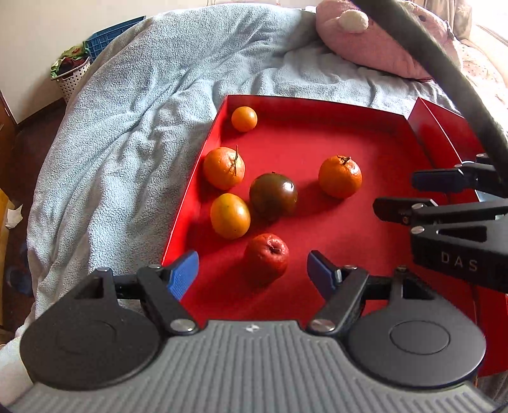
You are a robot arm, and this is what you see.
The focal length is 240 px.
the laundry basket at column 67, row 81 or the red apple at column 267, row 254 in front	The red apple.
distance from camera to the red tray at column 295, row 134	27 centimeters.
estimated width of the red apple at column 267, row 254	3 centimeters.
